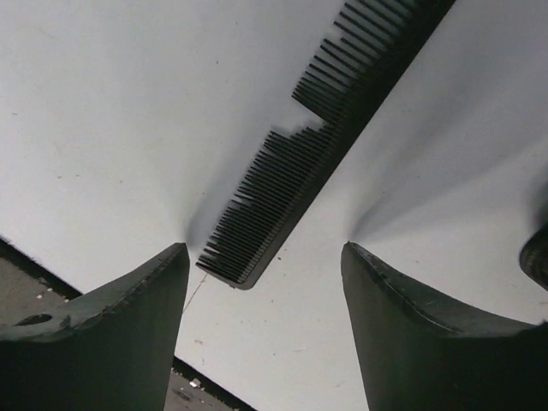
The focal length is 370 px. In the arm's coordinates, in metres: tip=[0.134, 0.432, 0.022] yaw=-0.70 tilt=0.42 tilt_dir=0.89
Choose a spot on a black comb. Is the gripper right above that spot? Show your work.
Black comb: pixel (360, 63)
Going straight down, the gripper lands at: (264, 244)
Gap right in the image ≈ 0.030 m
Gap up in the image ≈ 0.071 m
Image right, in the arm's axes = (cos(yaw), sin(yaw)) = (cos(-0.70), sin(-0.70)) = (0.765, -0.644)
Image up, in the arm's axes = (-sin(yaw), cos(yaw)) = (0.644, 0.765)
Move = gap right * image right + gap up * image up = 0.030 * (0.765, -0.644) + 0.071 * (0.644, 0.765) = (0.069, 0.035) m
Goal = tip + move = (0.134, 0.432) + (0.069, 0.035) = (0.203, 0.467) m
Distance to move = sqrt(0.069^2 + 0.035^2) = 0.077 m
Lined up (within 0.02 m)? 0.077 >= 0.02, so no
